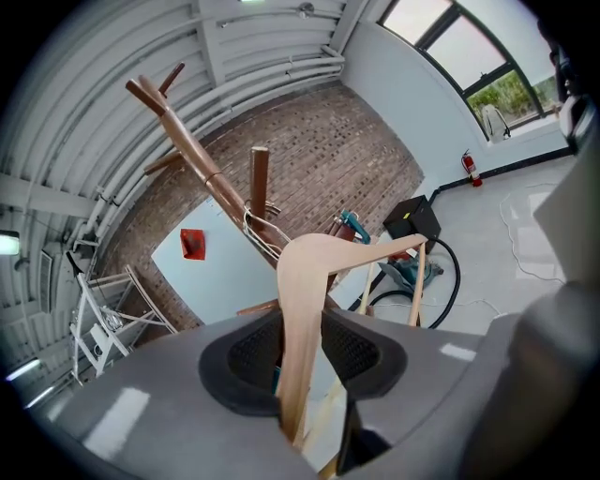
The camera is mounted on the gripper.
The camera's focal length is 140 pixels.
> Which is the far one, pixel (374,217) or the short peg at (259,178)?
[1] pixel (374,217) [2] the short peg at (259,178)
[1] pixel (374,217)
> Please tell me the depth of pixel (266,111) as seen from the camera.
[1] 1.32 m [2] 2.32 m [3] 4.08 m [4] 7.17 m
[1] 1.32 m
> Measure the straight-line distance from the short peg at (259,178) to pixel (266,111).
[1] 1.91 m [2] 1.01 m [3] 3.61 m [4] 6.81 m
[1] 1.91 m
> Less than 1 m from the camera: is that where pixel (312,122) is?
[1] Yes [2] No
[2] No
